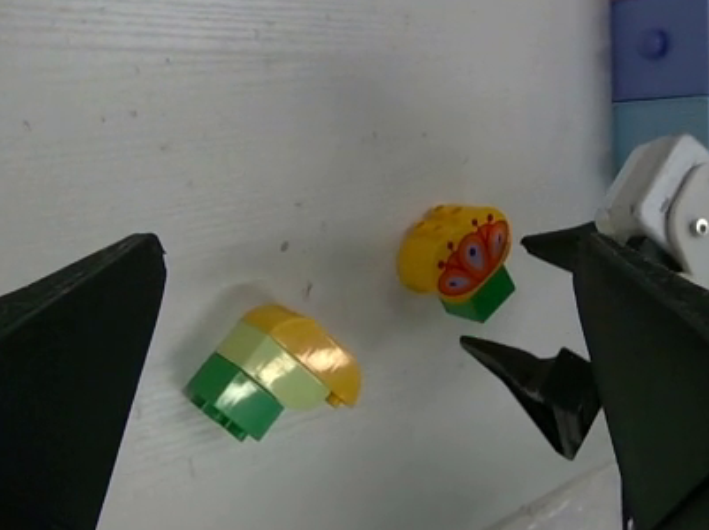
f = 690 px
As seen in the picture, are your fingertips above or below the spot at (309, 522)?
The fingertips appear above the spot at (309, 522) in the picture.
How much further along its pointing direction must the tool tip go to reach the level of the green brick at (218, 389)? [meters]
Roughly 0.038 meters.
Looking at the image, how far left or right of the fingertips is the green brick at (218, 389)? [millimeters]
Best guess: 71 millimeters to the left.
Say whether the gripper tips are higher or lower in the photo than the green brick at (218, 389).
The gripper tips are higher in the photo.
